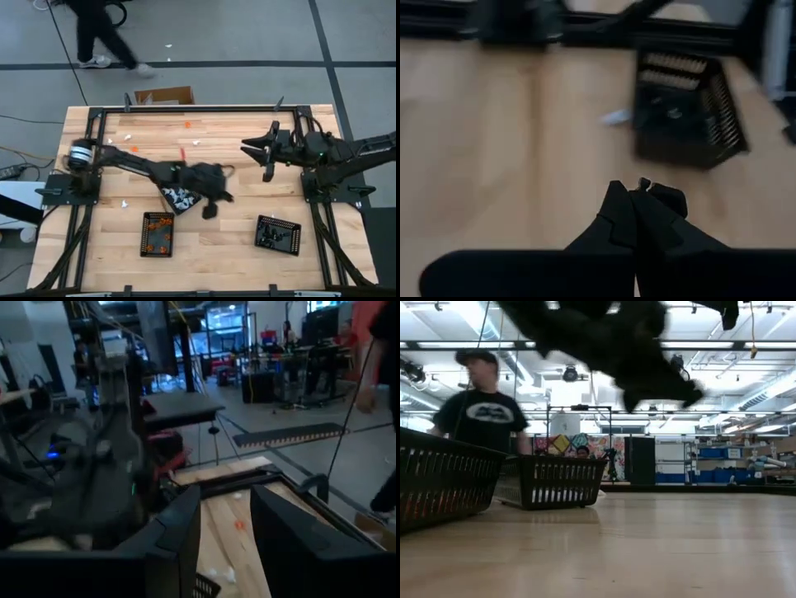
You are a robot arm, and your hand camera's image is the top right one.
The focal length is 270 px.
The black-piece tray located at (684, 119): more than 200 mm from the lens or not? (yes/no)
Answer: Yes.
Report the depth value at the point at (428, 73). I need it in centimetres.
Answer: It's 32.3 cm away.
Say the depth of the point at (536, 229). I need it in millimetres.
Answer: Somewhere near 221 mm.
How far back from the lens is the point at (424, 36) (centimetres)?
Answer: About 36.4 cm from the camera.
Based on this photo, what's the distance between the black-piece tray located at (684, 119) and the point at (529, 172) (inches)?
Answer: I'd say 7.2 in.
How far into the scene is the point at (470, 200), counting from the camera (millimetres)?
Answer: The camera is 231 mm from the point at (470, 200).
